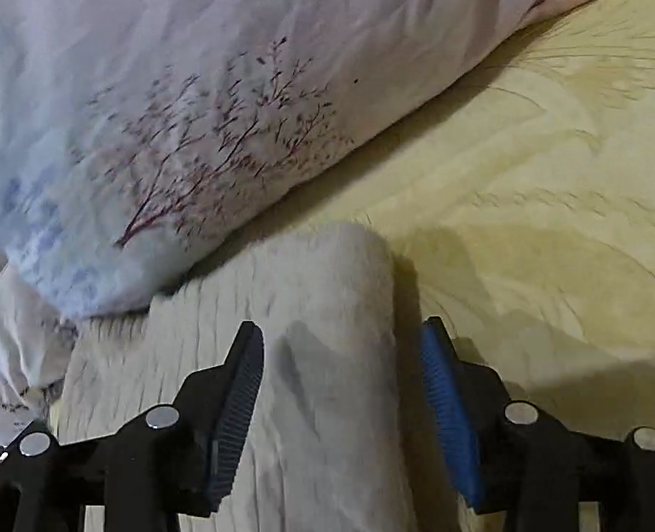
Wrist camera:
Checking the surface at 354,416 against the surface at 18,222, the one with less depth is the surface at 354,416.
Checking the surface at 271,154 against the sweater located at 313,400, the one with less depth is the sweater located at 313,400.
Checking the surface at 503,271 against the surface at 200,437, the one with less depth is the surface at 200,437.
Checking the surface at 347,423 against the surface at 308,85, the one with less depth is the surface at 347,423.
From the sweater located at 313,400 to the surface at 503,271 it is 0.07 meters.
